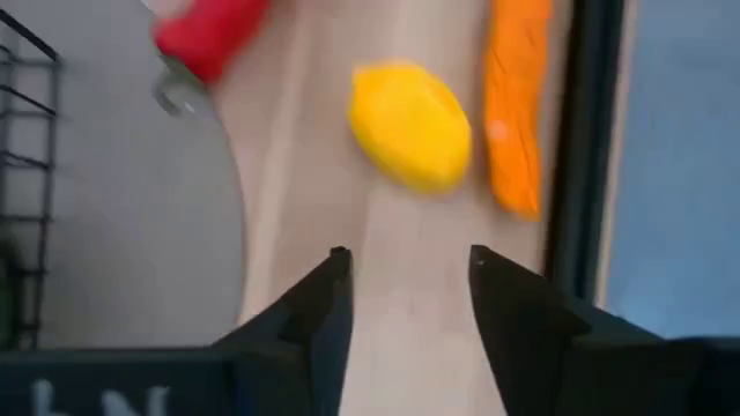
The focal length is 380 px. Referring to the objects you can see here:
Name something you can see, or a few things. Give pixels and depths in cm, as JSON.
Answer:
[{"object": "lemon", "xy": [411, 125], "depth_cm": 16.5}, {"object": "carrot", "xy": [517, 105], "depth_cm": 18.1}]

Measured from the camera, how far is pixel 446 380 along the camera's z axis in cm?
19.8

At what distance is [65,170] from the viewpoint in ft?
0.648

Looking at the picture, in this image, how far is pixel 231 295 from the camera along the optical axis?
19.7 centimetres

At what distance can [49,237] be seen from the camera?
0.195m

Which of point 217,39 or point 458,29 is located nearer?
point 217,39

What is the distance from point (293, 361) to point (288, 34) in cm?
19.6

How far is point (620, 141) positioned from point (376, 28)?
0.146 m

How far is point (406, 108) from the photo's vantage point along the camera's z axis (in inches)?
6.52

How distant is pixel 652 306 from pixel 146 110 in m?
0.292

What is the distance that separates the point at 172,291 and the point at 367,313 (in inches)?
4.06

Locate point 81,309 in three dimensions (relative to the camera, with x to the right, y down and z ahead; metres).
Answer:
(-0.151, 0.054, 0.194)

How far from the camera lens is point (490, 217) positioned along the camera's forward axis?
20.3cm

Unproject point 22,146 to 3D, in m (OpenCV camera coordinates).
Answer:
(-0.188, -0.033, 0.200)

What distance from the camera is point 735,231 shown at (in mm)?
208

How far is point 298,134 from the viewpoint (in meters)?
0.204

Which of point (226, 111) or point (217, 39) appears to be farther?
point (226, 111)
